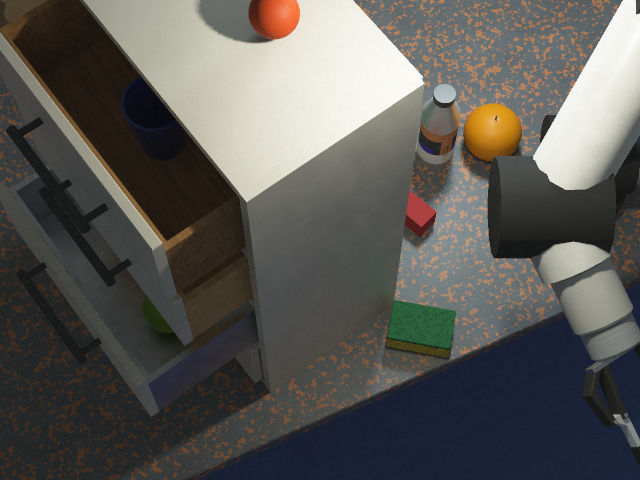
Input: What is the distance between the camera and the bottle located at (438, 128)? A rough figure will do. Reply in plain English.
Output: Along the camera's viewing axis, the bottle located at (438, 128) is 6 feet out.
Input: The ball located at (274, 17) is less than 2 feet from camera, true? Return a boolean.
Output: False
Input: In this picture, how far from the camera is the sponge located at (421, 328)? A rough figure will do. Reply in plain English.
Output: Measured from the camera, the sponge located at (421, 328) is 6 feet away.
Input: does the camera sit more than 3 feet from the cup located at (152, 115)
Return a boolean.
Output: True
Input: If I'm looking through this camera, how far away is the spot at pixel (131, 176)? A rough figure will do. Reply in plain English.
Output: The distance between the lens and the spot at pixel (131, 176) is 4 feet.
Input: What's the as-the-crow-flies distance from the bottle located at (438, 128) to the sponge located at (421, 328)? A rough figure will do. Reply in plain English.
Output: The estimated distance from the sponge located at (421, 328) to the bottle located at (438, 128) is 1 foot.
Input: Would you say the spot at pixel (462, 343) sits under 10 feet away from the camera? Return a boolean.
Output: True
